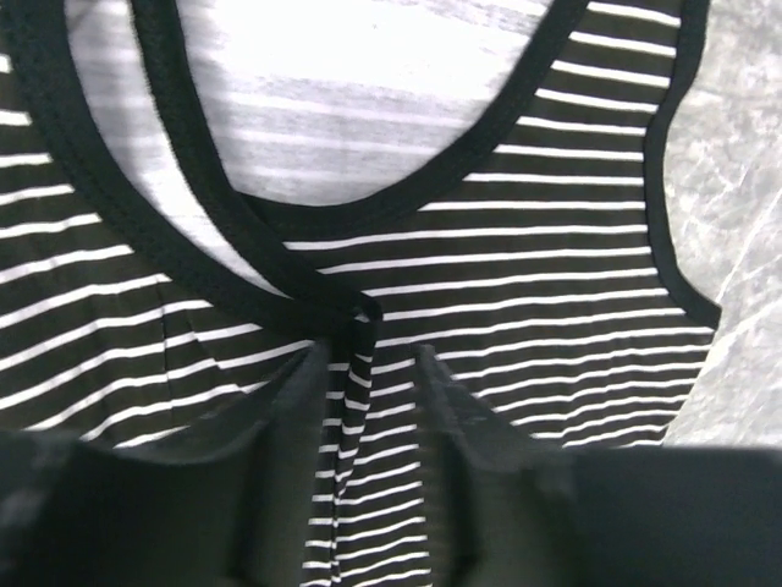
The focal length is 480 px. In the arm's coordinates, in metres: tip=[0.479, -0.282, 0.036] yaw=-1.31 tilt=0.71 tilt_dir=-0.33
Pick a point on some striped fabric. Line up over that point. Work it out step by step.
Striped fabric: at (539, 280)
Going straight down, the gripper lands at: (356, 339)
Gap right in the picture ≈ 0.079 m
Gap up in the picture ≈ 0.011 m
Picture right, in the arm's axes = (cos(yaw), sin(yaw)) = (cos(-1.31), sin(-1.31)) = (0.258, -0.966)
Picture up, in the arm's axes = (-sin(yaw), cos(yaw)) = (0.966, 0.258)
Move = gap right × picture right + gap up × picture up = 0.079 × (0.258, -0.966) + 0.011 × (0.966, 0.258) = (0.031, -0.073) m
Goal = tip + move = (0.479, -0.282) + (0.031, -0.073) = (0.510, -0.355) m
Length of the move = √(0.031² + (-0.073)²) = 0.079 m
Lined up before moving (within 0.02 m)? 0.079 ≥ 0.02, so no
